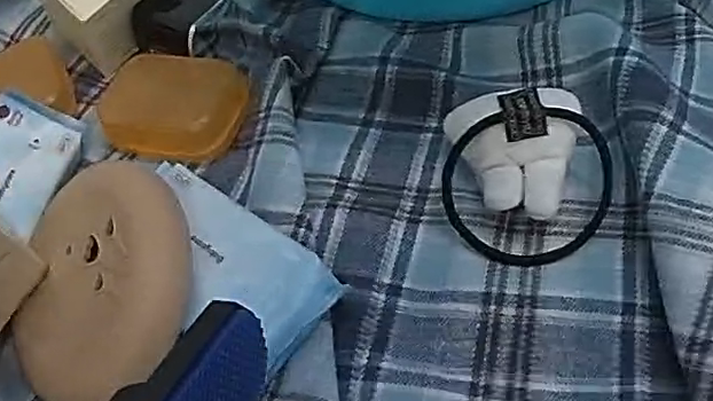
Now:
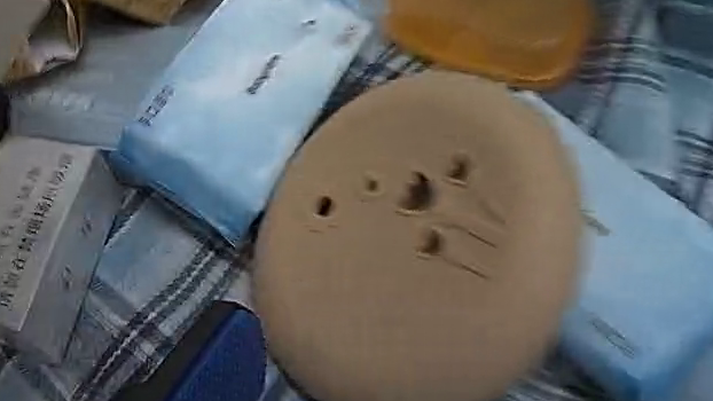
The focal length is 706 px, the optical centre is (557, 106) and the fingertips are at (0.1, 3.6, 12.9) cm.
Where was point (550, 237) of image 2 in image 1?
[161, 266]
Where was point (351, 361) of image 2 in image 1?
[64, 378]
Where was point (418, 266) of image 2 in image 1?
[92, 302]
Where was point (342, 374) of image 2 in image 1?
[60, 385]
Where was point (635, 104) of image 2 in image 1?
[271, 159]
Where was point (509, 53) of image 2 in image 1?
[179, 137]
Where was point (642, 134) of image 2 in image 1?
[274, 182]
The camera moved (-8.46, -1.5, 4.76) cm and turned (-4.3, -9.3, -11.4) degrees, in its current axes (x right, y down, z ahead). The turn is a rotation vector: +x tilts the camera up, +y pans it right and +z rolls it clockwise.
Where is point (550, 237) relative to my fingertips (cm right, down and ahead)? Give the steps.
Match in image 1: (161, 266)
Lens distortion: too large to triangulate
Depth by eye ~ 13.8 cm
Right of the camera = (x - centre x) * depth / focal length = (550 - 557) * 13.8 / 706 = -0.1 cm
Down from the camera = (y - centre y) * depth / focal length = (237 - 106) * 13.8 / 706 = 2.6 cm
Offset = (right, down, depth) - fingertips = (-0.1, 2.6, 13.8) - (0.1, 3.6, 12.9) = (-0.2, -1.0, 0.9) cm
Would the fingertips close on that exact spot? maybe
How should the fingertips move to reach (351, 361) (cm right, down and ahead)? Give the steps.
Match in image 1: (64, 378)
Lens distortion: too large to triangulate
Depth by eye ~ 13.5 cm
Right of the camera ~ -4.3 cm
Down from the camera ~ 5.3 cm
Offset = (right, down, depth) - fingertips = (-4.3, 5.3, 13.5) - (0.1, 3.6, 12.9) = (-4.4, 1.7, 0.6) cm
Would the fingertips close on that exact spot? maybe
